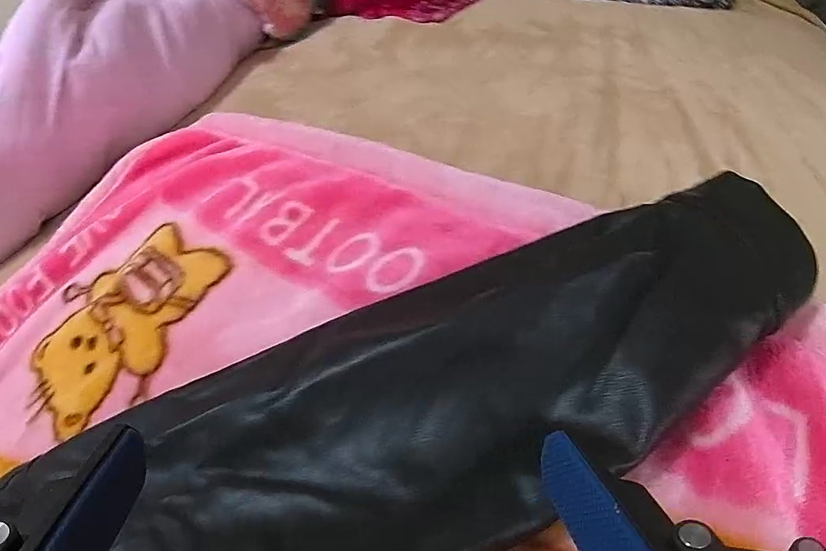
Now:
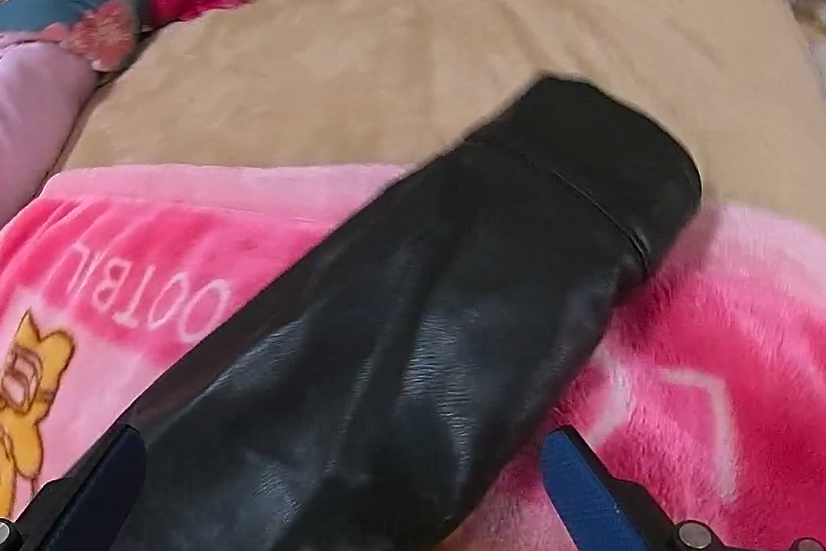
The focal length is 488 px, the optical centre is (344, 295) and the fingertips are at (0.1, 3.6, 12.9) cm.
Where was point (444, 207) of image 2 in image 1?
[656, 242]
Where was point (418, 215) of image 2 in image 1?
[633, 243]
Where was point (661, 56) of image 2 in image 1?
[794, 186]
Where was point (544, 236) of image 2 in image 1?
[722, 281]
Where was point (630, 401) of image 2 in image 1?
[746, 416]
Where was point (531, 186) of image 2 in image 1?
[717, 244]
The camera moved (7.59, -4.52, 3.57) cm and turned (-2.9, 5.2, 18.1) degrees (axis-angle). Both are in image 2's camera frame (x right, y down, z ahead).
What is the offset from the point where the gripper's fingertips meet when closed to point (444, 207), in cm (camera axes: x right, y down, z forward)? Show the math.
Same point in image 1: (656, 242)
Lens distortion: too large to triangulate
Estimated depth ≈ 16.2 cm
Right of the camera = (x - centre x) * depth / focal length = (444 - 344) * 16.2 / 488 = 3.3 cm
Down from the camera = (y - centre y) * depth / focal length = (207 - 295) * 16.2 / 488 = -2.9 cm
From the fingertips = (right, down, depth) - fingertips = (3.3, -2.9, 16.2) - (0.1, 3.6, 12.9) = (3.2, -6.5, 3.3) cm
Between the fingers? no
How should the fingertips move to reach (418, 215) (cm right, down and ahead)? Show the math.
Same point in image 1: (633, 243)
Lens distortion: too large to triangulate
Estimated depth ≈ 16.6 cm
Right of the camera = (x - centre x) * depth / focal length = (418 - 344) * 16.6 / 488 = 2.5 cm
Down from the camera = (y - centre y) * depth / focal length = (215 - 295) * 16.6 / 488 = -2.7 cm
From the fingertips = (right, down, depth) - fingertips = (2.5, -2.7, 16.6) - (0.1, 3.6, 12.9) = (2.4, -6.3, 3.7) cm
Between the fingers? no
